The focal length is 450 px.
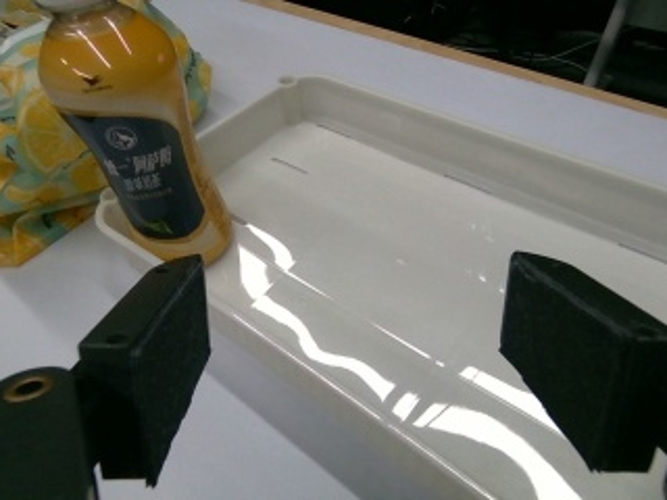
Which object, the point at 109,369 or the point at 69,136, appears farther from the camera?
the point at 69,136

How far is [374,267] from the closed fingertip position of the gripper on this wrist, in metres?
0.166

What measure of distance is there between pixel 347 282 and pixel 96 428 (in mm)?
211

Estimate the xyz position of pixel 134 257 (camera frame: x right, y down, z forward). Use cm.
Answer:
(-11.1, 0.4, 24.9)

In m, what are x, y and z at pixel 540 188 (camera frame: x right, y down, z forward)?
(0.136, -0.040, 0.300)

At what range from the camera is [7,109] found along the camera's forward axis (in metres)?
0.272

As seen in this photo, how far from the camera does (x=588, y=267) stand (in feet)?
0.899

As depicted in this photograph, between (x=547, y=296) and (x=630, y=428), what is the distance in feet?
0.079

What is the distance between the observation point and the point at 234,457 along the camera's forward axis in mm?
204

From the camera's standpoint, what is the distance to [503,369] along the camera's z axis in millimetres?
234

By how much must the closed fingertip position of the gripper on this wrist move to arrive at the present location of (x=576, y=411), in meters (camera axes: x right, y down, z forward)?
(0.036, 0.021, -0.034)

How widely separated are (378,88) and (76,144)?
10.32 inches

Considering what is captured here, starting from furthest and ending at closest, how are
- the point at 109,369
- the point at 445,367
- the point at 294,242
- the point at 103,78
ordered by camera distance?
the point at 294,242 → the point at 445,367 → the point at 103,78 → the point at 109,369

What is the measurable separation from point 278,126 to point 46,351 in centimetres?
22.8

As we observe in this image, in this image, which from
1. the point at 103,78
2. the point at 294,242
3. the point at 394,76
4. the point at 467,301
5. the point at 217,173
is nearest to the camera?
the point at 103,78

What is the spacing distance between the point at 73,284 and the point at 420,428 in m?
0.220

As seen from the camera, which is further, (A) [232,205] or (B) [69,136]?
(A) [232,205]

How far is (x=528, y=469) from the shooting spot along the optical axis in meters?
0.202

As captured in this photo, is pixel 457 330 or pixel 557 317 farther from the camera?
pixel 457 330

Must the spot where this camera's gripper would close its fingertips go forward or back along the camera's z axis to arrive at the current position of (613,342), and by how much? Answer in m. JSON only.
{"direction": "back", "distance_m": 0.043}

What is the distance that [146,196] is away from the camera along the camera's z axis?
0.230 m

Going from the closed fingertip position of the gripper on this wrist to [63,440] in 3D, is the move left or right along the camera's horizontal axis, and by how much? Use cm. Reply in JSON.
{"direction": "left", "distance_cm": 3.6}

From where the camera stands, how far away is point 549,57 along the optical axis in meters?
1.718

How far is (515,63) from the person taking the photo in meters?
1.696

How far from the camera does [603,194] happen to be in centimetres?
27.9

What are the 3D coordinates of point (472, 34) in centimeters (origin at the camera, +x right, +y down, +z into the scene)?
(58.6, -91.4, 193.0)

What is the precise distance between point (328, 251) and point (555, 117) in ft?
0.761
